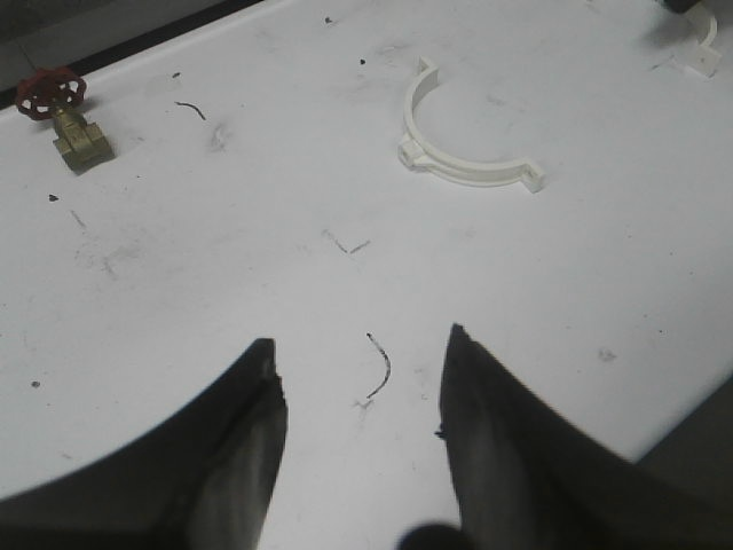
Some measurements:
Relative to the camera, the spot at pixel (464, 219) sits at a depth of 16.1 in.
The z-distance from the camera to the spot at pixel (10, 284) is 15.0 in.
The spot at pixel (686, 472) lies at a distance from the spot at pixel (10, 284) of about 17.2 in.
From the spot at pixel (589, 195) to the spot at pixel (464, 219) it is 3.8 in.
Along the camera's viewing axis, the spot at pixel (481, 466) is 3.8 in out.
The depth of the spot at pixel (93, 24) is 18.6 in.
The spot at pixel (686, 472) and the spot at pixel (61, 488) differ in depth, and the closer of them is the spot at pixel (61, 488).
